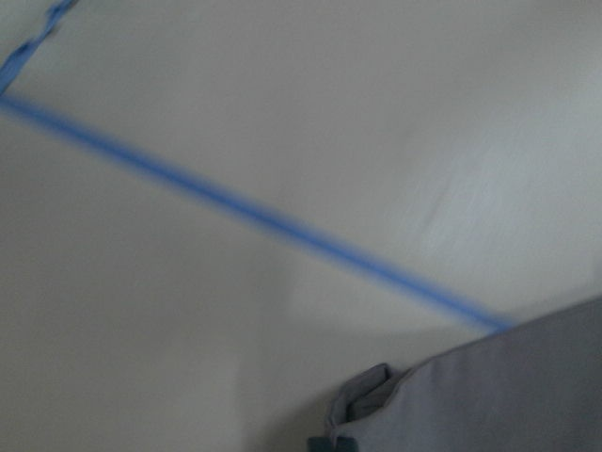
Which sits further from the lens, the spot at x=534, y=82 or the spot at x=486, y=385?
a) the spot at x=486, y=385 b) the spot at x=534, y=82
b

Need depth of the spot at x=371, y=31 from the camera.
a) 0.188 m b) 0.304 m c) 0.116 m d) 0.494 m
b

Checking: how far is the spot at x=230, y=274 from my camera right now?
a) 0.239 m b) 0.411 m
a

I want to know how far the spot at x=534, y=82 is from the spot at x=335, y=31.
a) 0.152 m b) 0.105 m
a

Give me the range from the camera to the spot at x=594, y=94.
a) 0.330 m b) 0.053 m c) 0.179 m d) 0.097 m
a

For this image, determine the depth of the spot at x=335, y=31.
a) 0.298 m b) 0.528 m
a

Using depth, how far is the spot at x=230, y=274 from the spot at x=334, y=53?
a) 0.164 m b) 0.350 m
a

